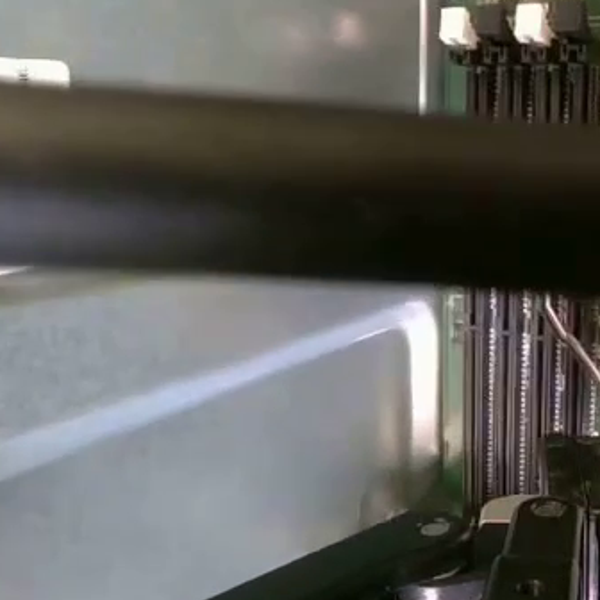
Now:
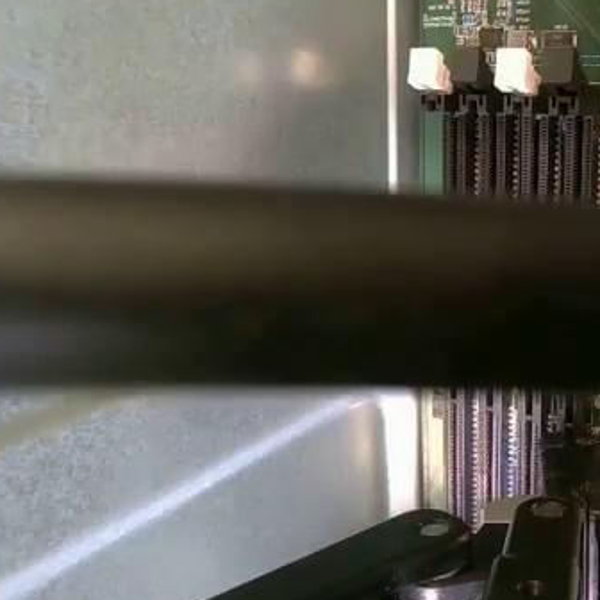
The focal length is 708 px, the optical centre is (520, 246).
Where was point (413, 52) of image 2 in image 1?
[443, 11]
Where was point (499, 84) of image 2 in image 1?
[517, 35]
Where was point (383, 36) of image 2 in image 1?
[415, 5]
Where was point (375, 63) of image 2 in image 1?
[409, 28]
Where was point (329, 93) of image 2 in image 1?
[371, 47]
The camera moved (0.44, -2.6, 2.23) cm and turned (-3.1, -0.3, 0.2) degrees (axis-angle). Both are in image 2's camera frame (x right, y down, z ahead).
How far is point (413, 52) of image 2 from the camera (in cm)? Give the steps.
Match in image 1: (443, 11)
Lens distortion: small
Without the rotation = (443, 11) rotated by (3.1, 0.3, -0.2) degrees = (444, -32)
Disparity in y = -32 − 52 = -84 px
Pixels from centre = -32 − 246 = -278 px
Depth = (focal length × move down − pixels from centre × move ahead) / disparity = (708 × (-2.6) − (-278) × 2.23) / (-84) = (-1840.8 − (-619.94)) / (-84) = -1220.86 / (-84) = 14.5 cm
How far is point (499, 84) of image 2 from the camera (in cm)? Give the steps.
Match in image 1: (517, 35)
Lens distortion: small
Without the rotation = (517, 35) rotated by (3.1, 0.3, -0.2) degrees = (520, -7)
Disparity in y = -7 − 84 = -91 px
Pixels from centre = -7 − 246 = -253 px
Depth = (focal length × move down − pixels from centre × move ahead) / disparity = (708 × (-2.6) − (-253) × 2.23) / (-91) = (-1840.8 − (-564.19)) / (-91) = -1276.61 / (-91) = 14.0 cm
